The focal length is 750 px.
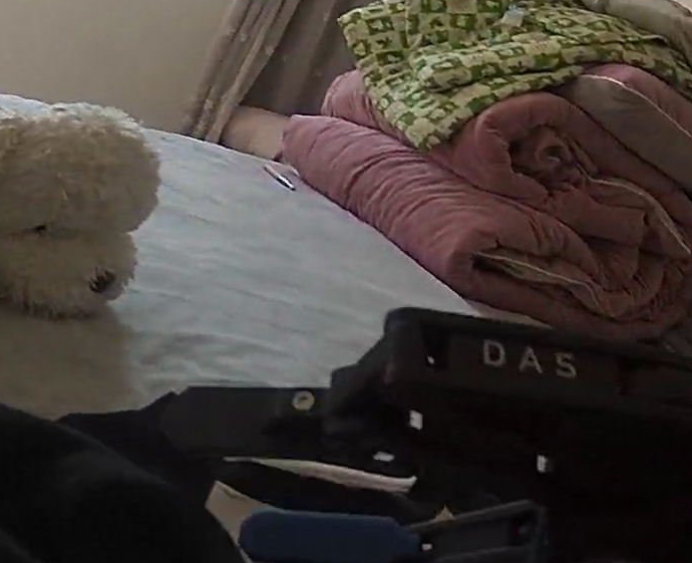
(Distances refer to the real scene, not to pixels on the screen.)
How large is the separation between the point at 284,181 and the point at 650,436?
1.17 metres

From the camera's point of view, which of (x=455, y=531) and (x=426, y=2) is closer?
(x=455, y=531)

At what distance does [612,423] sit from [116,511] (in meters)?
0.10

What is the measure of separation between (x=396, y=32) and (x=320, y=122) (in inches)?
8.95

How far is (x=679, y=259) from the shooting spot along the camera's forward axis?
1.11m

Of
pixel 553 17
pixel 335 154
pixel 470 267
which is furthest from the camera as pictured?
pixel 335 154

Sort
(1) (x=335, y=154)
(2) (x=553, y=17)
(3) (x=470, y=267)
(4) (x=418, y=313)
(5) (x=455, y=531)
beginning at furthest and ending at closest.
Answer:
1. (1) (x=335, y=154)
2. (2) (x=553, y=17)
3. (3) (x=470, y=267)
4. (5) (x=455, y=531)
5. (4) (x=418, y=313)

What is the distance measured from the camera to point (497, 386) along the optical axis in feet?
0.48

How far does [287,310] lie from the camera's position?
22.18 inches

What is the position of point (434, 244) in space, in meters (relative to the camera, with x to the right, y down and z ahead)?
(0.114, -0.050, 0.965)

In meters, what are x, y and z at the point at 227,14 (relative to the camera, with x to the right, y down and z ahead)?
(-0.324, -0.822, 2.168)

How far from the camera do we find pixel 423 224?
3.279ft

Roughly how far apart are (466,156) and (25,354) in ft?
2.46

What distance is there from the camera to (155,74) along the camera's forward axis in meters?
2.26

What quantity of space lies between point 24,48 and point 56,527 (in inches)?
89.57

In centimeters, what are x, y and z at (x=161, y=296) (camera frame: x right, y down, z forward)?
(-11.9, 0.9, 48.2)

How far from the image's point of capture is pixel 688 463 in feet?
0.49

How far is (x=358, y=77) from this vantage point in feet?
4.21

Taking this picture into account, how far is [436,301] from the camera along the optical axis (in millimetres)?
824

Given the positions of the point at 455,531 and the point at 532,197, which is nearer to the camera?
the point at 455,531

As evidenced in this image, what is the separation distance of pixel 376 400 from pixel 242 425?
0.04 meters

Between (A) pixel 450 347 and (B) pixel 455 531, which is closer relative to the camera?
(A) pixel 450 347

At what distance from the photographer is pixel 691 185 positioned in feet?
3.64
